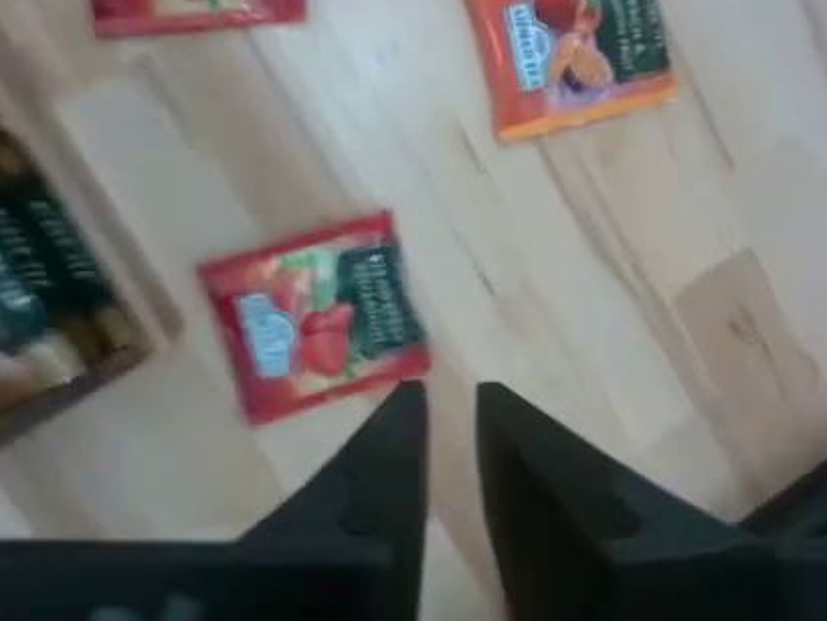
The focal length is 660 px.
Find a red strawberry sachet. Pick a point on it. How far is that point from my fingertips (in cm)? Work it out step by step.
Where the fingertips would meet: pixel (457, 405), depth ≈ 10.9 cm
Red strawberry sachet: pixel (326, 338), depth ≈ 25.2 cm
Forward = object depth - fingertip depth = 25.2 - 10.9 = 14.3 cm
Right of the fingertips ≈ -3.6 cm
Down from the fingertips ≈ -0.1 cm
Straight-line distance = √(forward² + right² + down²) = √(14.3² + (-3.6)² + (-0.1)²) = 14.7 cm
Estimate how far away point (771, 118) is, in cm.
27.9
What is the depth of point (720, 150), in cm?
27.7
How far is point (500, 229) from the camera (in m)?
0.264
